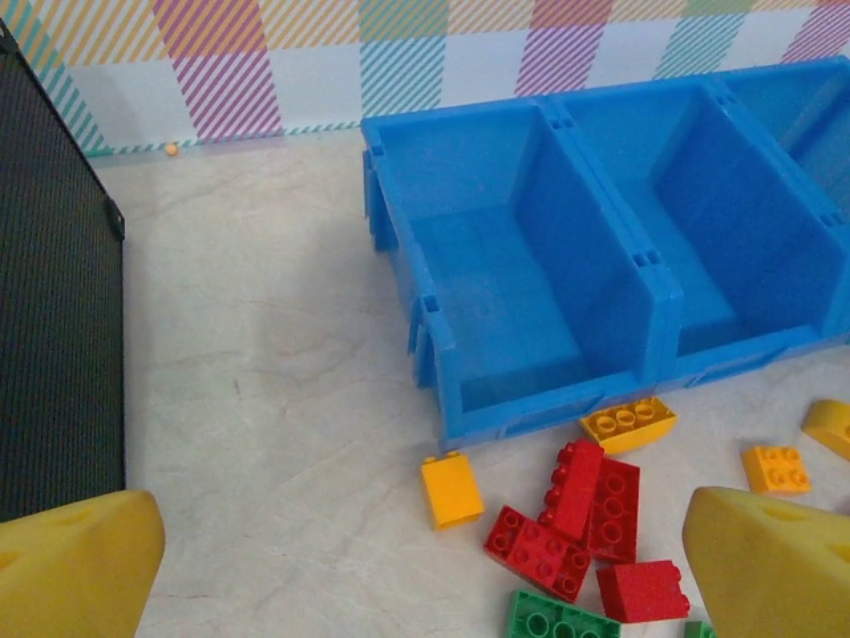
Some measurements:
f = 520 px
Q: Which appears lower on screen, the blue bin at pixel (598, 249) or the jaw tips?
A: the jaw tips
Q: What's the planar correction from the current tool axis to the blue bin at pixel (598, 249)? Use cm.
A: right 13 cm / down 4 cm
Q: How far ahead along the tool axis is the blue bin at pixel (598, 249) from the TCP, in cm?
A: 29 cm
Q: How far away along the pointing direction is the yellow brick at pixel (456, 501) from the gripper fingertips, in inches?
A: 7 in
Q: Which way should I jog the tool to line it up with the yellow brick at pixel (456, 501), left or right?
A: right
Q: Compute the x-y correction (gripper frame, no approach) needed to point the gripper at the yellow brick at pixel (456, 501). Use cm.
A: right 2 cm / down 18 cm
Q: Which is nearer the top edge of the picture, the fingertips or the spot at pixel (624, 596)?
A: the fingertips
